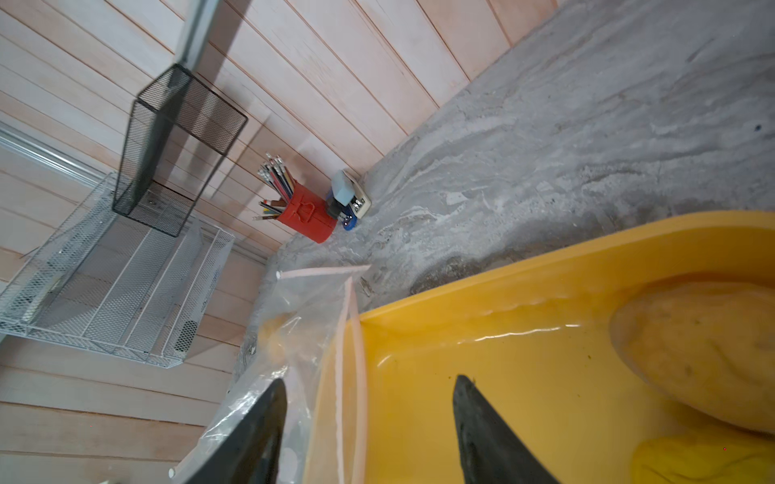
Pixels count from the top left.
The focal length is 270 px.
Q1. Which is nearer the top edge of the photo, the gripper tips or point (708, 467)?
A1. The gripper tips are closer to the top edge than point (708, 467).

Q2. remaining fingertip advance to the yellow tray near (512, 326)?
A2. Measured along the approach axis, the fingertips are short of the yellow tray near (512, 326) by 12.4 centimeters.

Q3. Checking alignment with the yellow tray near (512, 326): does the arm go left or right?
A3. To grasp the yellow tray near (512, 326), the jaws have to slide right.

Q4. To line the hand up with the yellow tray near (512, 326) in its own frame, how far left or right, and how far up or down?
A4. The in-plane displacement from the gripper axis to the yellow tray near (512, 326) amounts to 12.6 centimeters to the right and 8.8 centimeters down.

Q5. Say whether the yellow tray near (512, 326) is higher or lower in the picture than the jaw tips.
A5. The yellow tray near (512, 326) is higher in the picture.

